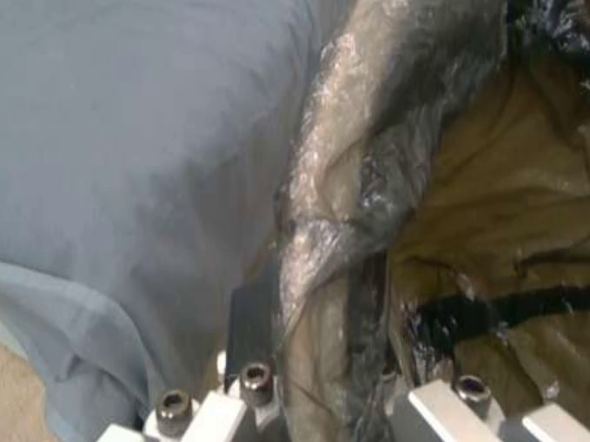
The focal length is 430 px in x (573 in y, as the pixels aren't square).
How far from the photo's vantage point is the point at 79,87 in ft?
1.220

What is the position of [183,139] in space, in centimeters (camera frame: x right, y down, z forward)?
(-9.1, -4.9, 34.2)

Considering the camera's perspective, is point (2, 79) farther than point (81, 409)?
Yes

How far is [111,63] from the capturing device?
1.300 ft

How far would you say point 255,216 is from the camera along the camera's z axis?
1.484 feet

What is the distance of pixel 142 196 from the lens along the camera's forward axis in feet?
0.983

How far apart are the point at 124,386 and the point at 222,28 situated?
0.981ft

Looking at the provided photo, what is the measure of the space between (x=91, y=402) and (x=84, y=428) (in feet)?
0.042

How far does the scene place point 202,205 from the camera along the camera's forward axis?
342mm

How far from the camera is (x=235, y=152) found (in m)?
0.380

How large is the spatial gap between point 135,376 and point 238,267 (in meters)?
0.174

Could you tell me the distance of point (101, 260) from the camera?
10.44 inches

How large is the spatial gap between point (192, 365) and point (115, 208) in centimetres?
11.9

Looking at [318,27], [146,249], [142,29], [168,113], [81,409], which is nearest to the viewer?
[81,409]

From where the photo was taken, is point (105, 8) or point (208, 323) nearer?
point (208, 323)

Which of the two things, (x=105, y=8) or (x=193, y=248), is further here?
(x=105, y=8)

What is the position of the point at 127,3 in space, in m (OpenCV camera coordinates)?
(-0.190, -0.185, 0.476)

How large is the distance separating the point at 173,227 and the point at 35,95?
17.2cm

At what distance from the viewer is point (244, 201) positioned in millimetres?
415

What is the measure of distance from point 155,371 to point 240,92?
0.210 m

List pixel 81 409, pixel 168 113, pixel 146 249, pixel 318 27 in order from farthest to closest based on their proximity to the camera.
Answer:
pixel 318 27 → pixel 168 113 → pixel 146 249 → pixel 81 409

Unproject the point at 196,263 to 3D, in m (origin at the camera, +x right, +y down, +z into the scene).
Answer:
(-0.081, 0.027, 0.343)

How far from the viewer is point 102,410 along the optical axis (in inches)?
9.67
